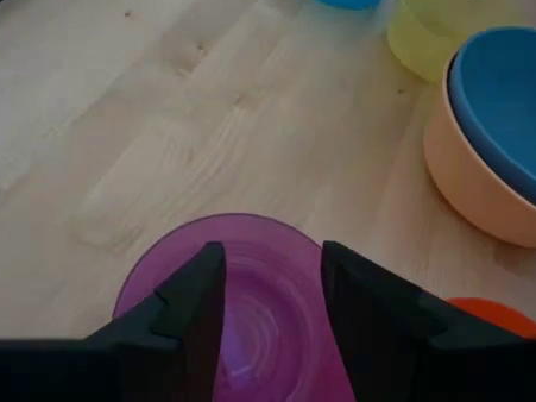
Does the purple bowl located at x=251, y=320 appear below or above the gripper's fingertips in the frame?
Below.
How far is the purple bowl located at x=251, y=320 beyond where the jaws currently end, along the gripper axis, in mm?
88 mm.
